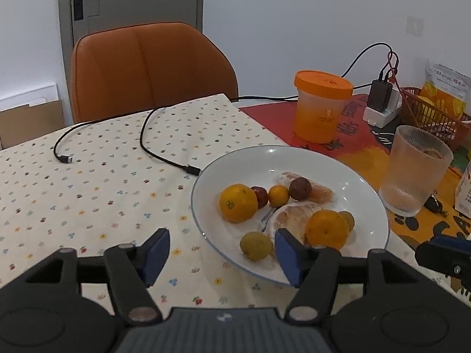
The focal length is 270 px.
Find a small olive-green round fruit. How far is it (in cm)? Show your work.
Pixel: (256, 244)
Edge pixels: (243, 253), (269, 238)
Apparent size = √((269 − 243)² + (253 − 238)²) = 30 px
Actual size ≈ 2.6 cm
Depth = focal length × actual size ÷ apparent size = 270 × 2.6 ÷ 30 = 23.4 cm
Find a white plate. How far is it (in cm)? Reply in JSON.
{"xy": [256, 165], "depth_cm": 32.8}
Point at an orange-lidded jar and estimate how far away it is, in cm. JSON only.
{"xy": [323, 93], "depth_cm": 38.4}
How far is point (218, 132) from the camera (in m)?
0.44
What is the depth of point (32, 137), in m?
1.30
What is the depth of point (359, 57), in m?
0.75
